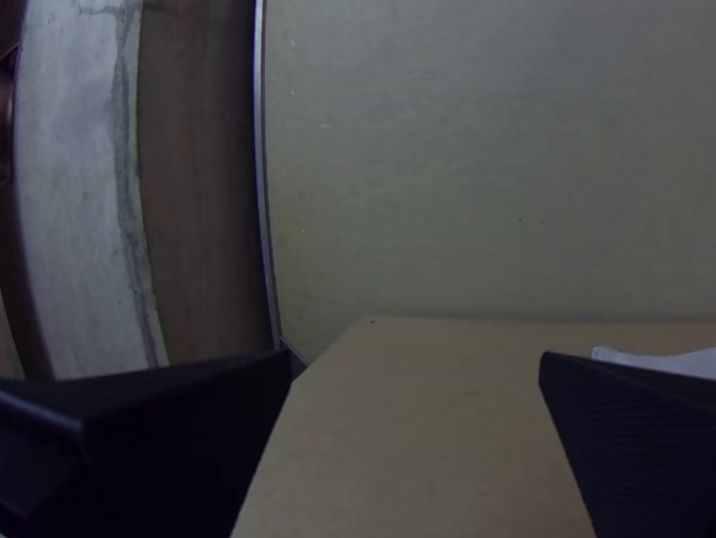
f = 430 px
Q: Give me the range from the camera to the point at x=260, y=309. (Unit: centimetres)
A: 74.3cm.
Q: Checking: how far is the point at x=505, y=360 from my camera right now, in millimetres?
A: 431mm.
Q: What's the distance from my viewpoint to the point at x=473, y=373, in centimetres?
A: 41.2cm.
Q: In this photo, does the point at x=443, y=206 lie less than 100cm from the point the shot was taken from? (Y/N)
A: Y.
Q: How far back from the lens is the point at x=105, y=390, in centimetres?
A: 5.6cm.
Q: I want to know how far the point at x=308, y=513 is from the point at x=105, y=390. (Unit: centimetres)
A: 23.5cm.
